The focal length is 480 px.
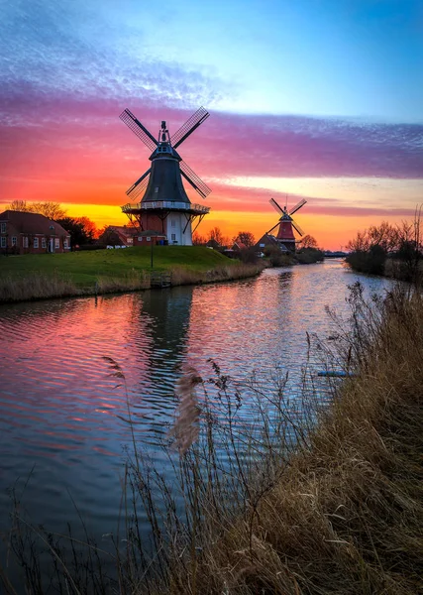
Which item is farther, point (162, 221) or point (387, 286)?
point (162, 221)

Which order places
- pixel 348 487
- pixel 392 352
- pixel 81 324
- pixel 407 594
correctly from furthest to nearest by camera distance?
pixel 81 324, pixel 392 352, pixel 348 487, pixel 407 594

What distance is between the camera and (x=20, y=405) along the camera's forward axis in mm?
8805

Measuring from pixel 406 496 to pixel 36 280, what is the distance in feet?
81.7

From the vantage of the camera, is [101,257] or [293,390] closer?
[293,390]

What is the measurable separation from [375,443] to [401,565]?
1.28m

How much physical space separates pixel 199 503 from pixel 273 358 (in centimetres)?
898

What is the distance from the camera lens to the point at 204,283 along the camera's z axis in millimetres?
38469

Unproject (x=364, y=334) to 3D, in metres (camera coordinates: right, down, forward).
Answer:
(2.40, 0.58, 7.61)

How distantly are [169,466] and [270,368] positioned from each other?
5304 mm

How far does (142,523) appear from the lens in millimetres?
4668

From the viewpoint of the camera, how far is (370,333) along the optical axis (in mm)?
8445

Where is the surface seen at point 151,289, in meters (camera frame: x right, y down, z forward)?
(-4.06, -0.57, 32.59)

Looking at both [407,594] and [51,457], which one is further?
[51,457]

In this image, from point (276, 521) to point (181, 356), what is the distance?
1037cm

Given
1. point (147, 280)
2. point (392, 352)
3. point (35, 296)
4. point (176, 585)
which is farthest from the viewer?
point (147, 280)

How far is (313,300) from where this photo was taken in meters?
26.0

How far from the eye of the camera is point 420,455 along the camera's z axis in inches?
145

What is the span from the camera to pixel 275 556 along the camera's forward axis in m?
2.35

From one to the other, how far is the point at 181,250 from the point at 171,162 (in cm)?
1074

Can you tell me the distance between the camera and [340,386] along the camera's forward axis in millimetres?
6434

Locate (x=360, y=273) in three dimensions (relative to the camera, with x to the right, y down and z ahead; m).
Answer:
(17.38, -2.84, 56.69)

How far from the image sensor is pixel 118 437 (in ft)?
23.5
